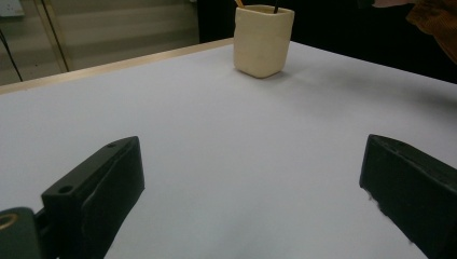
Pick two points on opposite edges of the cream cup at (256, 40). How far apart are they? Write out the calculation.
Physical size ≈ 9.8 cm
Edge pixels: (234, 36), (288, 46)
Size in the image = sqrt((288 - 234)^2 + (46 - 36)^2) = 55 px
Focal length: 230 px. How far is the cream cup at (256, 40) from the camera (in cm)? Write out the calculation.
Depth = focal length * physical size / size in the image = 230 * 9.8 / 55 = 41.0 cm
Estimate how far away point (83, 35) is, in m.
1.279
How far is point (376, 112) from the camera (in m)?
0.351
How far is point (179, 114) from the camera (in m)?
0.317
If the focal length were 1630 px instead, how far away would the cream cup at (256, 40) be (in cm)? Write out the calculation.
Depth = focal length * physical size / size in the image = 1630 * 9.8 / 55 = 290.4 cm
